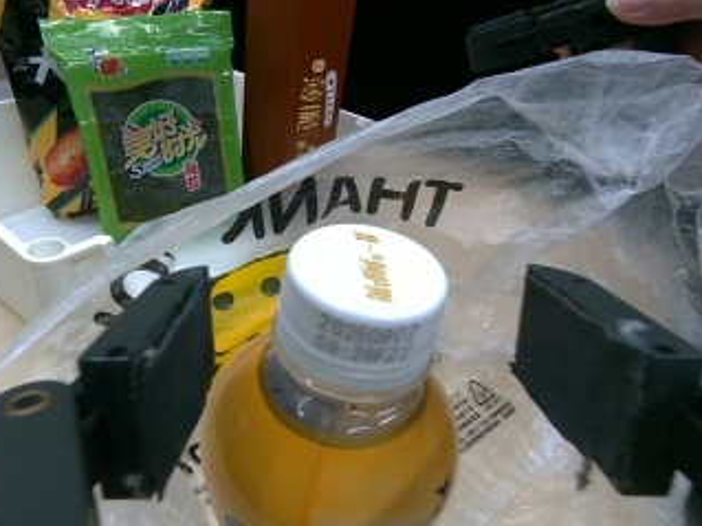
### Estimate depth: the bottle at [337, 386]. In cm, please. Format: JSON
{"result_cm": 8.5}

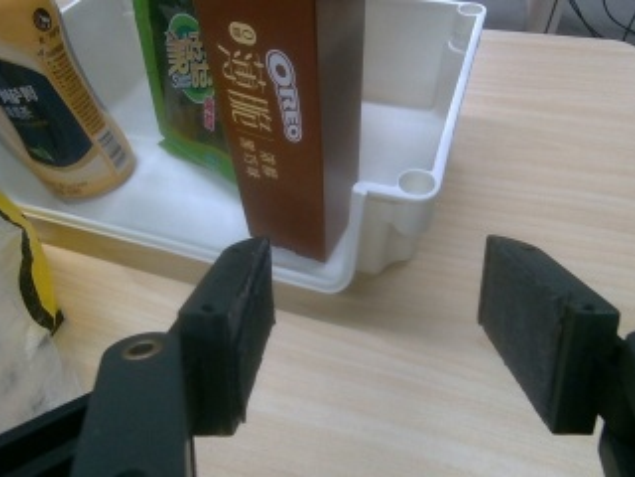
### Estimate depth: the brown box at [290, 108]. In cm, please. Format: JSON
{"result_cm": 18.0}

